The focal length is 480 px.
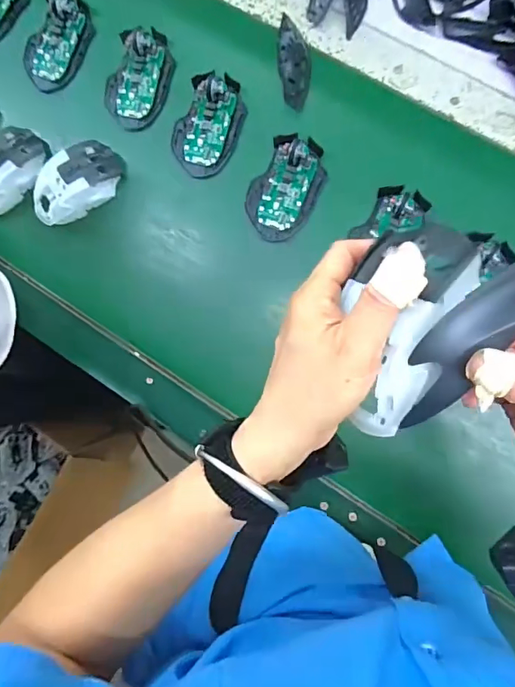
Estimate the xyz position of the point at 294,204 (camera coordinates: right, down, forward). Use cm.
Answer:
(4.2, -15.4, 53.0)

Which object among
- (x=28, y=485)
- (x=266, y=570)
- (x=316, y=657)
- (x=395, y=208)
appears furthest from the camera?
(x=28, y=485)

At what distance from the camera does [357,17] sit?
53.8 cm

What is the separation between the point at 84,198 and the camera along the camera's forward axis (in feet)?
1.823

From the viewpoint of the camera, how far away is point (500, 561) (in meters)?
0.267

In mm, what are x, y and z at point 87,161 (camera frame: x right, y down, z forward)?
(-195, -209, 547)

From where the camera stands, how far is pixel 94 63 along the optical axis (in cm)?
58.3

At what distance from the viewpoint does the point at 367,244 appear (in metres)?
0.277

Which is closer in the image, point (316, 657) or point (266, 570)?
point (316, 657)

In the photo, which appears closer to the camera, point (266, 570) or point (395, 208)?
point (266, 570)

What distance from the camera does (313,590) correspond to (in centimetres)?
34.9

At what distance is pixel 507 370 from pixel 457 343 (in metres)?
0.024

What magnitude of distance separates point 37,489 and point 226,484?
0.980 m

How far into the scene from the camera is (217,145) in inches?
21.56

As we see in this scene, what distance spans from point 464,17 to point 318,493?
0.550m

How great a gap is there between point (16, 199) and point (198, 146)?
232mm

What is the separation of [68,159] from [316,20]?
1.070 feet

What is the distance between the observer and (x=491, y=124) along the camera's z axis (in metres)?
0.512

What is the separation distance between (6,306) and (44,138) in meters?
0.212

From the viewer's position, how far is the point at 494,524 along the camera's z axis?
20.08 inches

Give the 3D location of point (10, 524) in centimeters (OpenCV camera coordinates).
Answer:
(-55.4, 40.7, 107.3)

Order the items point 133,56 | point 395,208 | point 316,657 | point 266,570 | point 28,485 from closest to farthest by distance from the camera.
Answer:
point 316,657 < point 266,570 < point 395,208 < point 133,56 < point 28,485

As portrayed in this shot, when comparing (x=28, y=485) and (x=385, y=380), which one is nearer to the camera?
(x=385, y=380)
